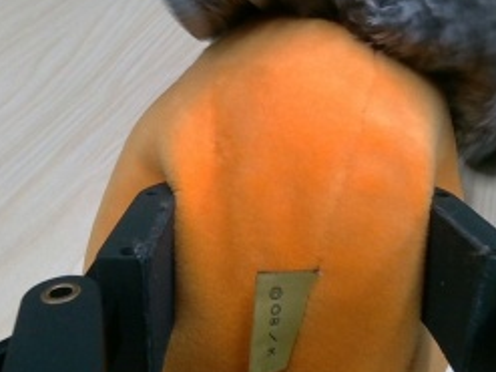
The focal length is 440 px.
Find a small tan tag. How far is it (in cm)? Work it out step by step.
Pixel: (284, 288)
Edge pixels: (278, 371), (287, 272)
Apparent size = sqrt((287 - 278)^2 + (371 - 272)^2) = 99 px
Actual size: about 2.0 cm
Depth = focal length * actual size / apparent size = 440 * 2.0 / 99 = 8.9 cm
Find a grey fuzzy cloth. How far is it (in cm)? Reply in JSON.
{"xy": [472, 17], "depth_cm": 10.6}
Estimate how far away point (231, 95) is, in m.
0.088
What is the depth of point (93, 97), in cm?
29.5
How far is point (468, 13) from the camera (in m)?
0.106
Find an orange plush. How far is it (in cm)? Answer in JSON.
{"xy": [292, 137], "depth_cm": 8.3}
